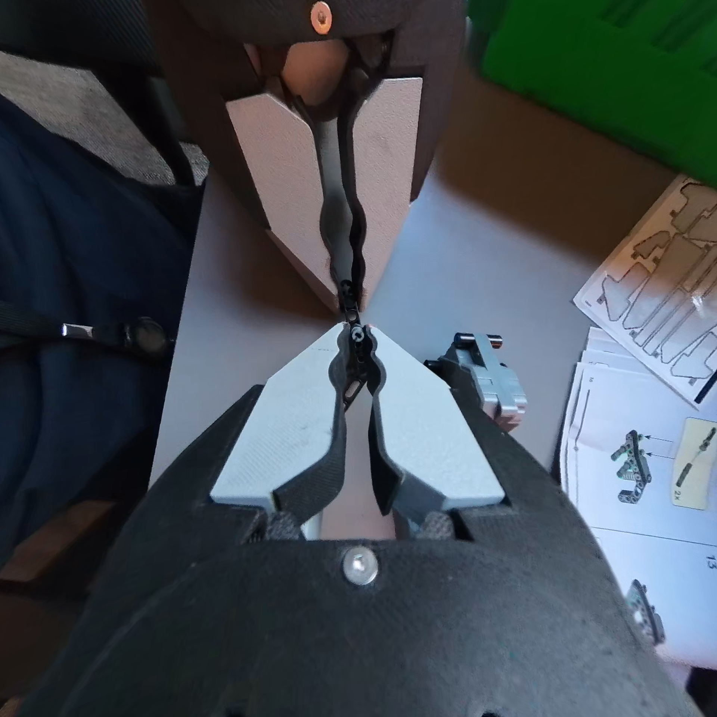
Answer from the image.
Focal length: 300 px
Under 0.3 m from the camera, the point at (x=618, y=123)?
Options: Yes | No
Yes
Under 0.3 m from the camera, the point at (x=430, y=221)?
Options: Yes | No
Yes
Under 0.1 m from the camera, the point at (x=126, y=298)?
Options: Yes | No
No
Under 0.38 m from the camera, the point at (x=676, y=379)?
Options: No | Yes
Yes
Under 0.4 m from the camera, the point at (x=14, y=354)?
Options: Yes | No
Yes
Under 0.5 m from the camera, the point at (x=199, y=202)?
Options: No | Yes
Yes
